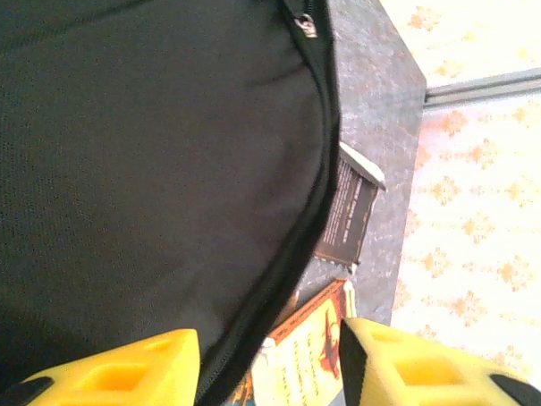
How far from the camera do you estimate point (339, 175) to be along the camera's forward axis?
424 mm

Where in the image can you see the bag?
(144, 171)

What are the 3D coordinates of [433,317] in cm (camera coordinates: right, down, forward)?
(28.8, 20.2, 62.2)

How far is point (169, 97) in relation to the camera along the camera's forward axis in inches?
6.39

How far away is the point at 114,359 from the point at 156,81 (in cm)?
12.4

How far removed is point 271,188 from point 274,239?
1.18 inches

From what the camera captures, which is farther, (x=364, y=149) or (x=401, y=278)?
(x=401, y=278)

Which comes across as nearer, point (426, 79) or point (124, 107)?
point (124, 107)

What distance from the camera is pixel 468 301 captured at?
596mm

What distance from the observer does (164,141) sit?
15.7cm

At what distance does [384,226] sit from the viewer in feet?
1.84

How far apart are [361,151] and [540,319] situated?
373 mm

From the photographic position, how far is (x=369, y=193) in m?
0.48

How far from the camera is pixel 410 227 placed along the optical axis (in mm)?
700

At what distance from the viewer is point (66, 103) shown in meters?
0.12

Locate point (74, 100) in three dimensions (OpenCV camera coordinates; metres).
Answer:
(-0.071, -0.037, 0.127)

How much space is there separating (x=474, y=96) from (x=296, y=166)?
24.63 inches

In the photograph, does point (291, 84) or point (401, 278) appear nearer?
point (291, 84)
